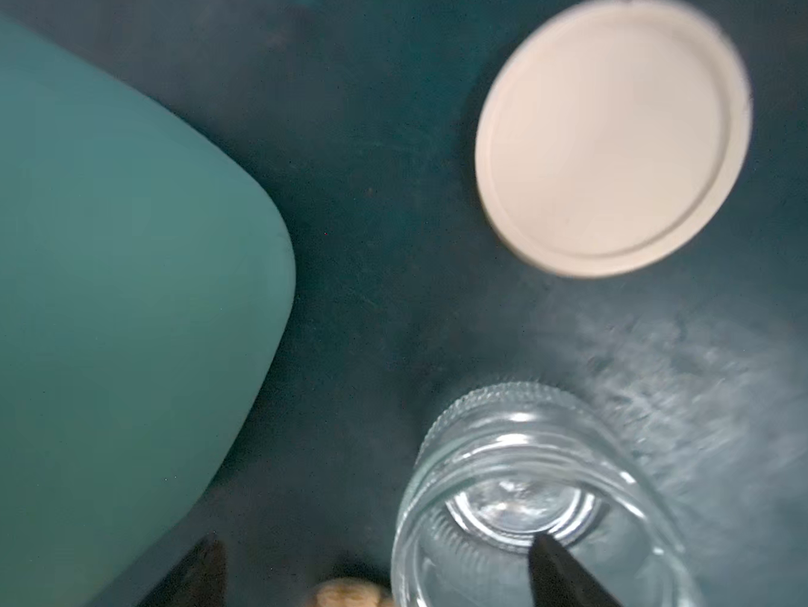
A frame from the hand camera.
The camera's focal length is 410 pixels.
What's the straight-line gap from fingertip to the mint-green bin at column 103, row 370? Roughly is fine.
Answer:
The gap is 0.07 m.
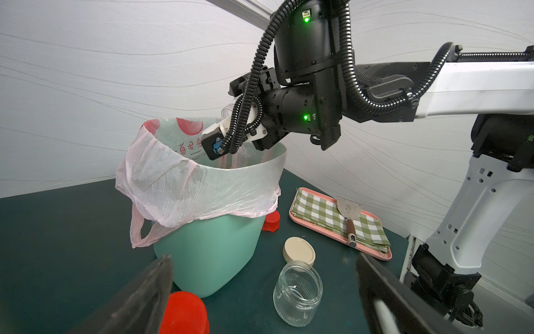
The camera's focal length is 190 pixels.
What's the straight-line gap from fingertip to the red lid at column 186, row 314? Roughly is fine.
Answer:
The gap is 0.17 m.
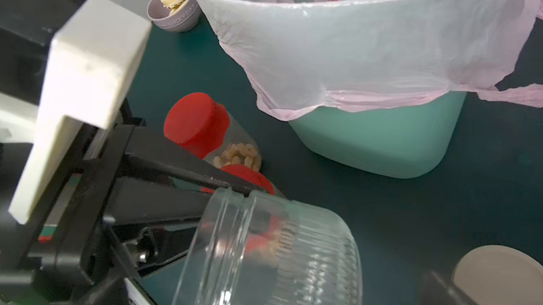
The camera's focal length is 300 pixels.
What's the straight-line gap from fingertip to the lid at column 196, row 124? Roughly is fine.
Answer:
The gap is 0.25 m.
